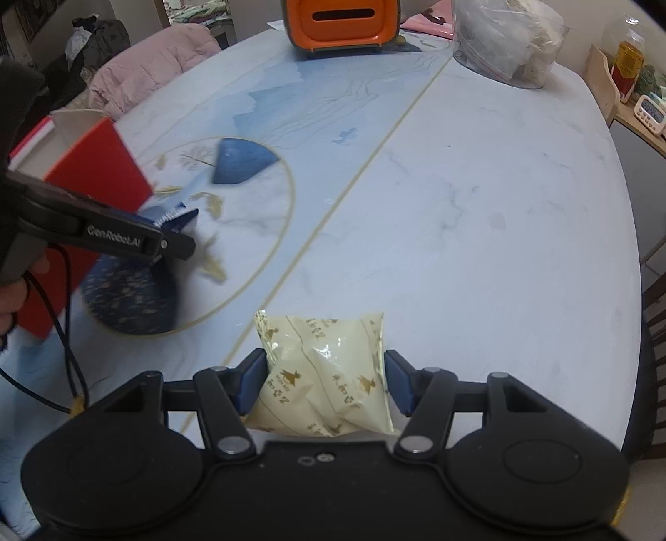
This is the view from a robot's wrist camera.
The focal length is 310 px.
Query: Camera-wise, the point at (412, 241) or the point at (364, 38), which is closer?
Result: the point at (412, 241)
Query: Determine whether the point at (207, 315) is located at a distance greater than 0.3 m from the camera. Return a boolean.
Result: false
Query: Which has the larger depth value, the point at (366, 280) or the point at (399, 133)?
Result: the point at (399, 133)
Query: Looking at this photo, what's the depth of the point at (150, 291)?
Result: roughly 0.230 m
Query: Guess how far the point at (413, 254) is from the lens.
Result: roughly 0.225 m
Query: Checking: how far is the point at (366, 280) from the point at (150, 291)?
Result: roughly 0.176 m
